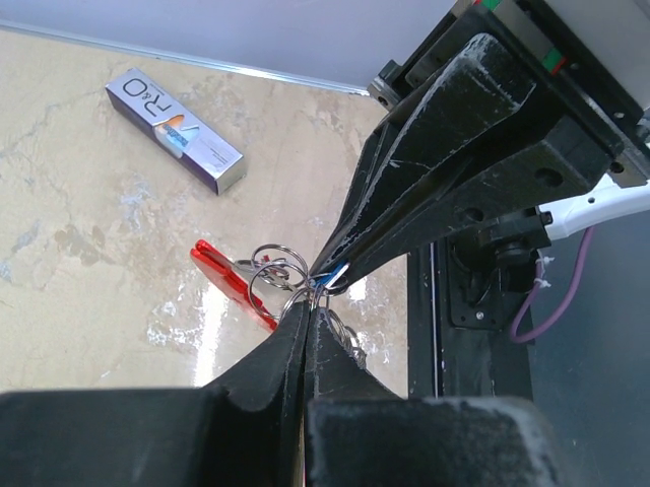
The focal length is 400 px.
Between the point at (573,453) and the point at (600,272), the one that comes first in depth is the point at (573,453).
Of the point at (597,290) and the point at (332,271), the one sitting further away is the point at (597,290).
Depth comparison of the point at (380,252) and the point at (512,181): the farther is the point at (380,252).
In camera coordinates, the point at (140,219) has a depth of 0.466m.
The straight-line distance between the point at (512,181) and the point at (380,252) is 0.060m.
